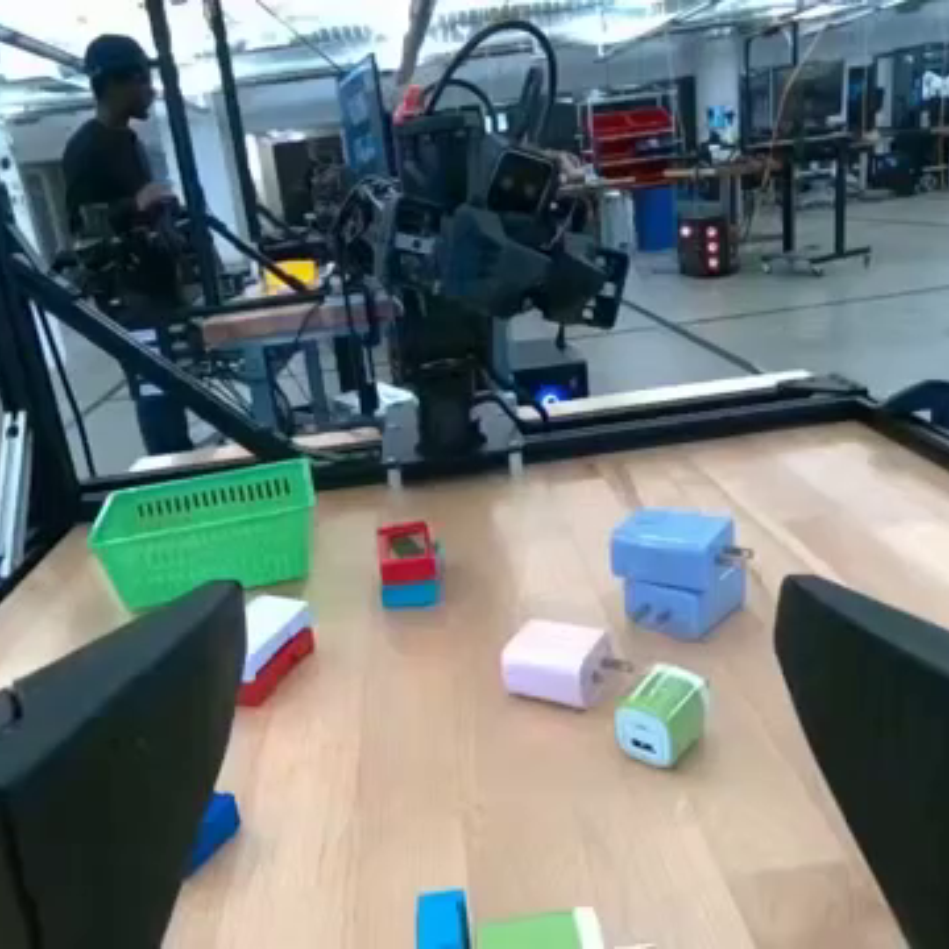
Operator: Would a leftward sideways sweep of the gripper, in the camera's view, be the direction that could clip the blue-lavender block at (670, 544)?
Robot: no
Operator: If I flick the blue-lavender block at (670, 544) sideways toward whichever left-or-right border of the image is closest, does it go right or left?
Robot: right
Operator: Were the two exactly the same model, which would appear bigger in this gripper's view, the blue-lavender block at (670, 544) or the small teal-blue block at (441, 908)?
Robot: the small teal-blue block
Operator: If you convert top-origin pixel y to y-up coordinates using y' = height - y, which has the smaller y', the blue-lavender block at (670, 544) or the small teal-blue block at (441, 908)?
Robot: the small teal-blue block
